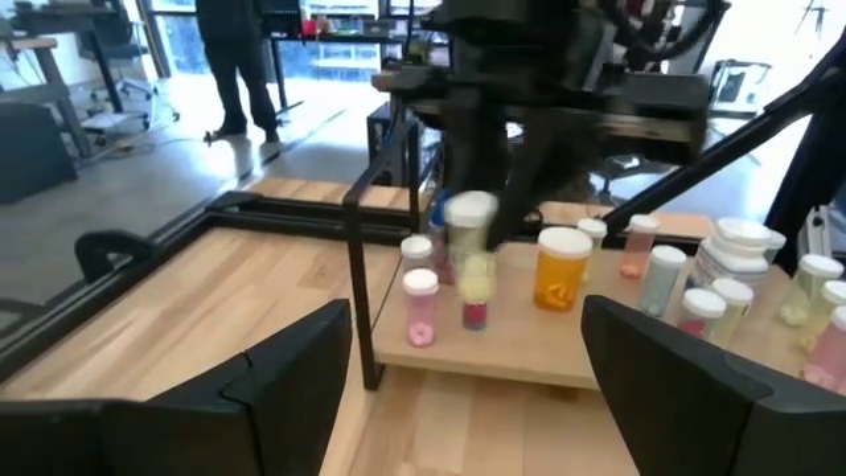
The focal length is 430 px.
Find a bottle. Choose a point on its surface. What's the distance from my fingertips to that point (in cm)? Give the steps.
Where the fingertips would meet: pixel (467, 317), depth ≈ 11.0 cm
Bottle: pixel (644, 225), depth ≈ 40.8 cm
Forward = object depth − fingertip depth = 40.8 − 11.0 = 29.8 cm
Right of the fingertips ≈ 19.7 cm
Down from the fingertips ≈ -3.5 cm
Total distance = √(forward² + right² + down²) = √(29.8² + 19.7² + (-3.5)²) = 35.9 cm
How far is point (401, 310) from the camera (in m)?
0.390
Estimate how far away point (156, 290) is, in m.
0.487
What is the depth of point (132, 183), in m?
2.853
